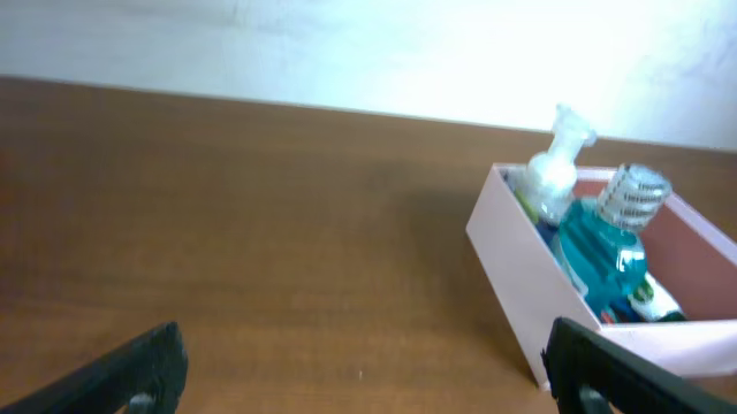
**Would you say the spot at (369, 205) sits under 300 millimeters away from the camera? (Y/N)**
N.

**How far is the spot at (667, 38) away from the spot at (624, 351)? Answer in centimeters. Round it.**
72 centimeters.

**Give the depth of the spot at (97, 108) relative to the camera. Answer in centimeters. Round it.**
53 centimeters.

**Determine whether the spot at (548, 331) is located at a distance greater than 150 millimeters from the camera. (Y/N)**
Y.

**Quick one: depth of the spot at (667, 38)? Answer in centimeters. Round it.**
58 centimeters.

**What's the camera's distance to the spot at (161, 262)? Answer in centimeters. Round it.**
34 centimeters.

